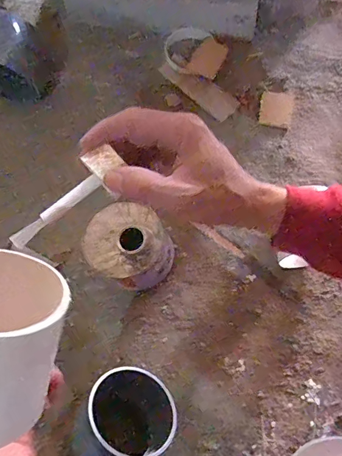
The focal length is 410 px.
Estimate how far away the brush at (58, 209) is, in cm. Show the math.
Edges: (10, 248), (114, 149)
Physical size parallel to the image plane ≈ 10.9 cm
Size in the image = √((114 − 10)² + (248 − 149)²) = 144 px
Depth = focal length × physical size ÷ size in the image = 410 × 10.9 ÷ 144 = 31.0 cm
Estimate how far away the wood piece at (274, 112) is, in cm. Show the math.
Edges: (276, 92), (276, 127)
Physical size parallel to the image plane ≈ 5.8 cm
Size in the image = 127 − 92 = 35 px
Depth = focal length × physical size ÷ size in the image = 410 × 5.8 ÷ 35 = 67.9 cm
